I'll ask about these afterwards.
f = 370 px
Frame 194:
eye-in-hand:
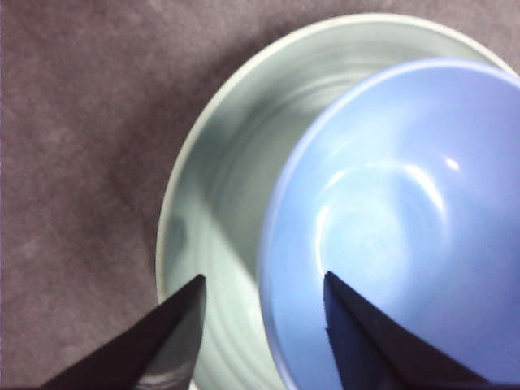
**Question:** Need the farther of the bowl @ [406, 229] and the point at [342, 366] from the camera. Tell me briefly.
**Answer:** Farther: the bowl @ [406, 229]

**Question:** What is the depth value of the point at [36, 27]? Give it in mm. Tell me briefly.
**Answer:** About 146 mm.

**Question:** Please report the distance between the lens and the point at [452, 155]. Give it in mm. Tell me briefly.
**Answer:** 163 mm.

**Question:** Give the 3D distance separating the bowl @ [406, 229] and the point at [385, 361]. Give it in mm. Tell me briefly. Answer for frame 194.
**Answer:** Roughly 112 mm in a straight line.

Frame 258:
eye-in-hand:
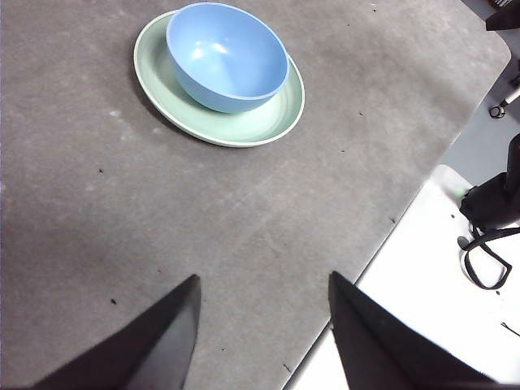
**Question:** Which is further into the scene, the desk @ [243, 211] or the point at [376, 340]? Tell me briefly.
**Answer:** The desk @ [243, 211].

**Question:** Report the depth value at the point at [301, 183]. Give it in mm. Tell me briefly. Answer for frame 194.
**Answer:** About 149 mm from the camera.

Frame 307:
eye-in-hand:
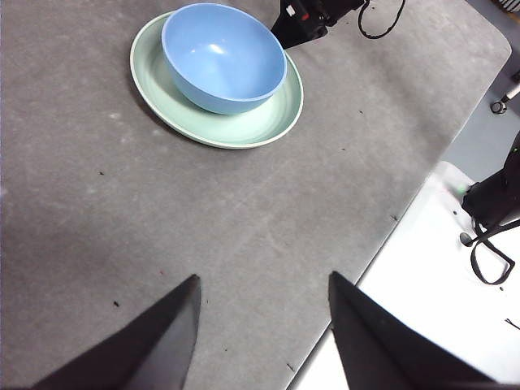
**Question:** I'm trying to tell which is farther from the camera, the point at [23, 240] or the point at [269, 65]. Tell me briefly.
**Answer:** the point at [269, 65]

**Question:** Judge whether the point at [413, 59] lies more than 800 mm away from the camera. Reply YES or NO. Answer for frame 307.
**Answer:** NO

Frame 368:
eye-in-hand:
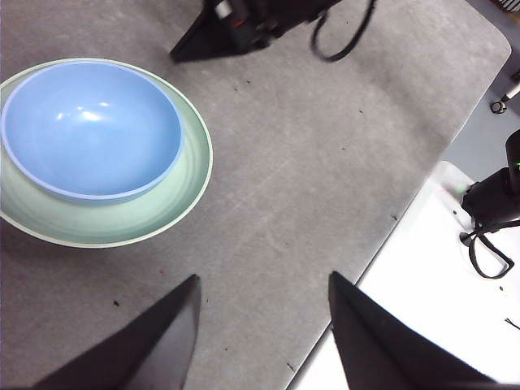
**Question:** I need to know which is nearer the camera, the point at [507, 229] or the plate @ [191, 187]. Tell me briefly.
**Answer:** the plate @ [191, 187]

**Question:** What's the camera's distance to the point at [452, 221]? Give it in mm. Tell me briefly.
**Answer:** That's 480 mm.

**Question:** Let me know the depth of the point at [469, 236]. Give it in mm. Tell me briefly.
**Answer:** Roughly 478 mm from the viewpoint.

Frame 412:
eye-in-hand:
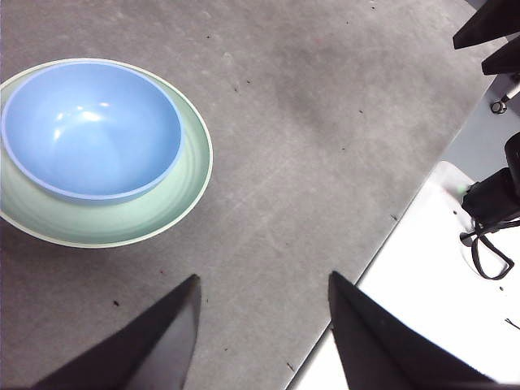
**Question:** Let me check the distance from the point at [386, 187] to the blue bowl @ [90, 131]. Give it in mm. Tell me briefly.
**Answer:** Best guess: 341 mm.

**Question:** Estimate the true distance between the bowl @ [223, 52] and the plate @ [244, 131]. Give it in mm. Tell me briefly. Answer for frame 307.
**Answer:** They're about 109 mm apart.

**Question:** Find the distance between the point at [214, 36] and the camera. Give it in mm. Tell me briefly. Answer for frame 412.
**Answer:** Roughly 479 mm.

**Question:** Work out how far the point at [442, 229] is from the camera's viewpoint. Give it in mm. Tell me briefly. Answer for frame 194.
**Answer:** Looks like 174 mm.

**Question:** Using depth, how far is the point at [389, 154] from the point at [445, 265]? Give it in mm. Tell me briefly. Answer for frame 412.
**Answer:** approx 156 mm

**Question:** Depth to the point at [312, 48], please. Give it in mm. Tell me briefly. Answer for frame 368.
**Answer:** 544 mm.

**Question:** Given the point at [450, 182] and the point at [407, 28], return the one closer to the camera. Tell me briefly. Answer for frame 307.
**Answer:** The point at [450, 182] is the nearer one.

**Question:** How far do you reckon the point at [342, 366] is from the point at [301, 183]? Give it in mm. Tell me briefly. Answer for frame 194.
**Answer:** 70 mm

